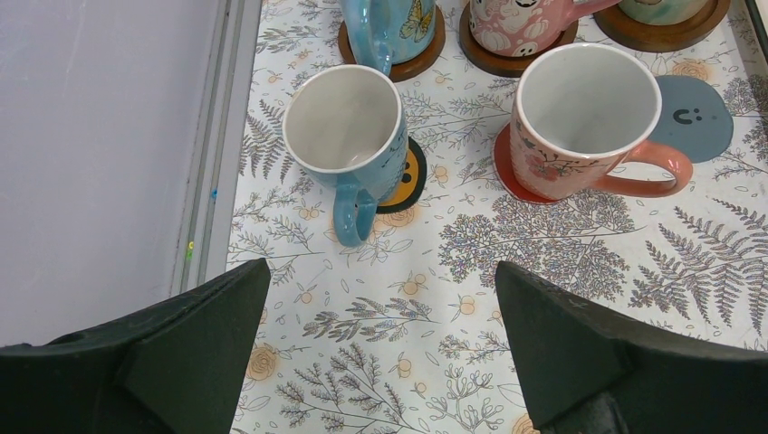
Please report the left/right offset of the black-and-orange coaster located at column 408, row 190 from the gripper. 22 mm to the right.
sideways move needed to align with the pink-handled cup located at column 588, row 97? 145 mm to the right.
Say how far the tool tip is from the white-and-blue mug located at column 345, row 130. 203 mm.
Can you confirm the red coaster located at column 518, row 194 lies to the right of the end effector? Yes.
how far is the pink handle located at column 654, row 154 away from the gripper tips 197 mm.
Estimate how much forward motion is left before the fingertips draw even with the black-and-orange coaster located at column 408, row 190. 162 mm.
